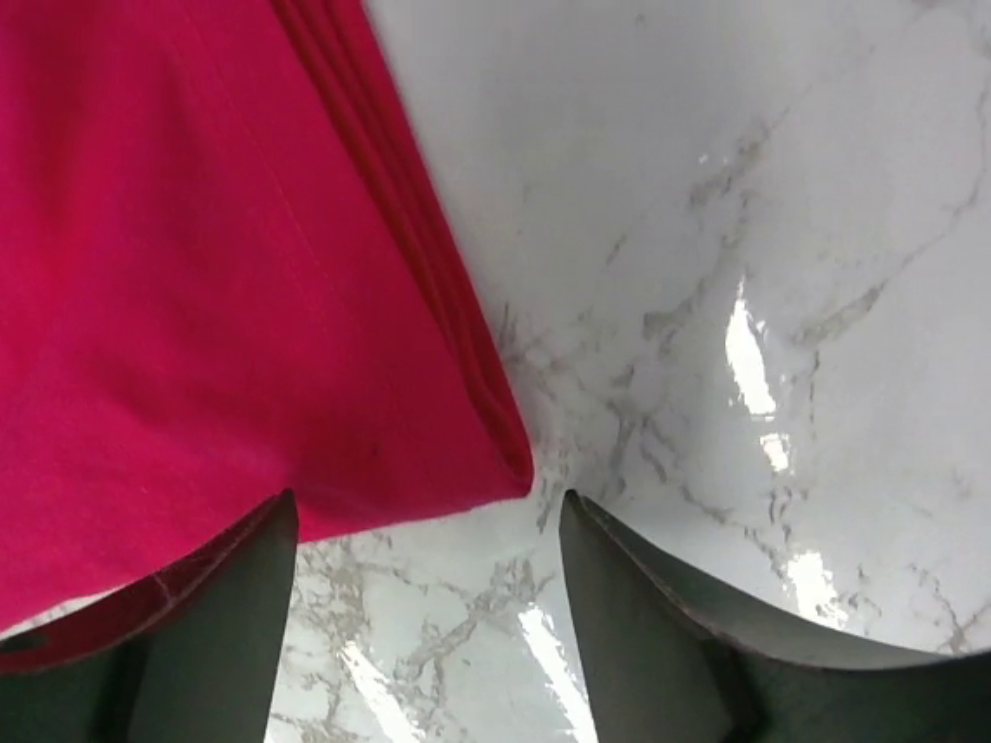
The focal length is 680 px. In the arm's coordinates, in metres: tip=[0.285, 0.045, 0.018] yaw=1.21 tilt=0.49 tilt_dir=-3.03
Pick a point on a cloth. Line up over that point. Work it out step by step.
Cloth: pixel (179, 287)
Spot straight below the gripper: (428, 509)
Offset right in the picture ≈ -0.049 m
Offset up in the picture ≈ 0.049 m
Picture right, in the arm's axes = (cos(yaw), sin(yaw)) = (cos(1.21), sin(1.21)) = (0.353, 0.936)
Picture up, in the arm's axes = (-sin(yaw), cos(yaw)) = (-0.936, 0.353)
Move = offset right · picture right + offset up · picture up = -0.049 · (0.353, 0.936) + 0.049 · (-0.936, 0.353) = (-0.063, -0.029) m
New position = tip + move = (0.285, 0.045) + (-0.063, -0.029) = (0.222, 0.016) m
Distance to move = √((-0.063)² + (-0.029)²) = 0.069 m
Lined up already (within 0.02 m)? 0.069 ≥ 0.02, so no
